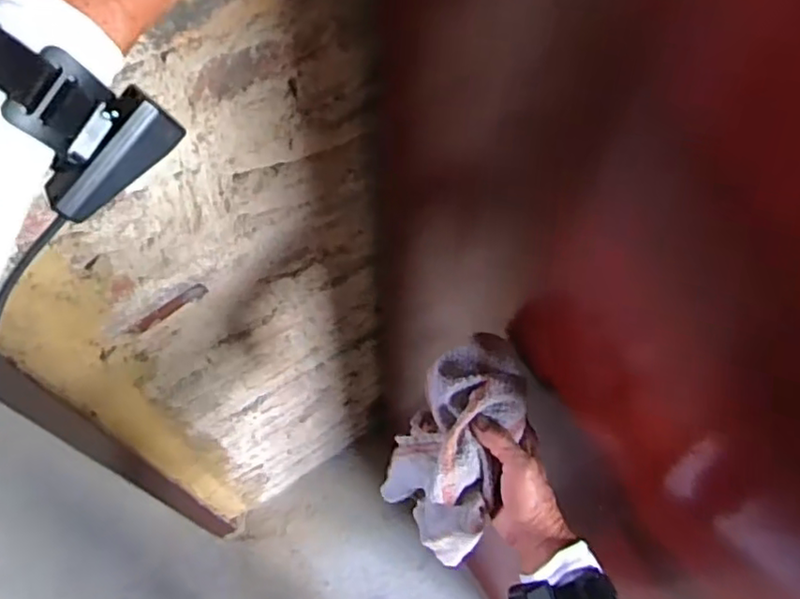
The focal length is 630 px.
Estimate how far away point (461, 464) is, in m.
0.543
